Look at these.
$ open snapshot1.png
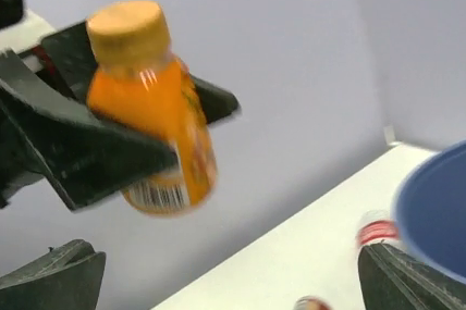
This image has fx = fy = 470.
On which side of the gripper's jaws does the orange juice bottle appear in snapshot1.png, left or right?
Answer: Left.
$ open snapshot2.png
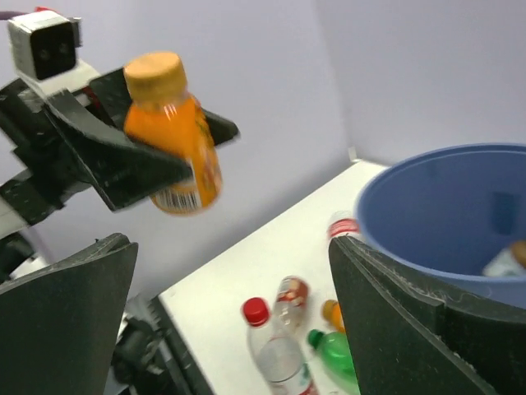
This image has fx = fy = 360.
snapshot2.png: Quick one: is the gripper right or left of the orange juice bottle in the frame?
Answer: Right.
